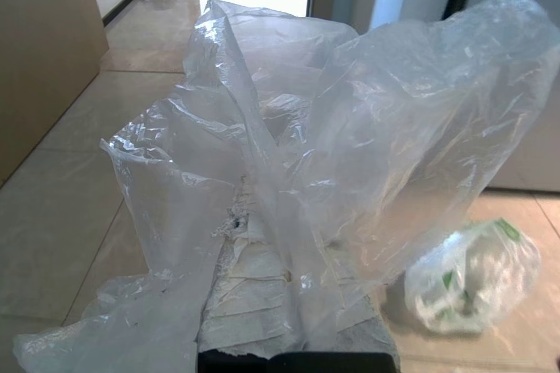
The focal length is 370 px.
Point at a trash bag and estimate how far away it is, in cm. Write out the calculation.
Pixel: (467, 282)
Edges: (420, 319), (527, 237)
Span in the image = √((527 - 420)² + (319 - 237)²) = 135 px
Actual span ≈ 29.0 cm
Depth = focal length × actual span / span in the image = 370 × 29.0 / 135 = 79.5 cm
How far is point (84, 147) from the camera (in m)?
1.265
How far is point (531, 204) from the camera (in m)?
1.047
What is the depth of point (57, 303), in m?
0.836
